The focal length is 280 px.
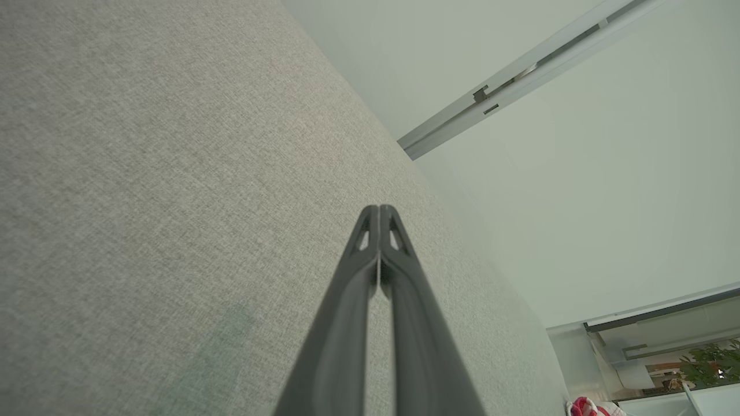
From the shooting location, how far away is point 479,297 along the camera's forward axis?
37.7 cm

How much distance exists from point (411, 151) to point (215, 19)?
0.579 meters

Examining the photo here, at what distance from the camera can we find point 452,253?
0.377 metres

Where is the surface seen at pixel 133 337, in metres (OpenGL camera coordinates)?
(-0.100, -0.059, -0.112)

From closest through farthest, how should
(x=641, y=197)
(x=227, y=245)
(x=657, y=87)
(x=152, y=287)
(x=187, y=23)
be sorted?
(x=152, y=287) < (x=227, y=245) < (x=187, y=23) < (x=657, y=87) < (x=641, y=197)

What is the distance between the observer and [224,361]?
13.3cm

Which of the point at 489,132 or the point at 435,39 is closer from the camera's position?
the point at 435,39

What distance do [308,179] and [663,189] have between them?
36.21 inches

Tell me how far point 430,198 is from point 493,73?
373 millimetres

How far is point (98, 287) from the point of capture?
109mm

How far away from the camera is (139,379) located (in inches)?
4.27

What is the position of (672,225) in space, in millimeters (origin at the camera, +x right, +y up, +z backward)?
(830, -74, -737)

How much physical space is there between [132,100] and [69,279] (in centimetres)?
9.7

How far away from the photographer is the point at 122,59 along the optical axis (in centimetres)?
15.2

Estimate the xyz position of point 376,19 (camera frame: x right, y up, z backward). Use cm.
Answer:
(0.9, 37.0, -57.4)

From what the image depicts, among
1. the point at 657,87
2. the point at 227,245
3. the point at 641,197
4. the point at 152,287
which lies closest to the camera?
the point at 152,287

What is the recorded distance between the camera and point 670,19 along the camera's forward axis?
49.1 cm

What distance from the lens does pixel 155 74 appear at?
0.164 metres

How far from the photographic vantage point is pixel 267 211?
0.184 m

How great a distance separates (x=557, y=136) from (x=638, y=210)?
1.109ft

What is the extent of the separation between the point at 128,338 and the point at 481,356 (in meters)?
0.325

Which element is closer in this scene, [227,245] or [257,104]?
[227,245]

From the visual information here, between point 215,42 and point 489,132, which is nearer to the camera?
point 215,42
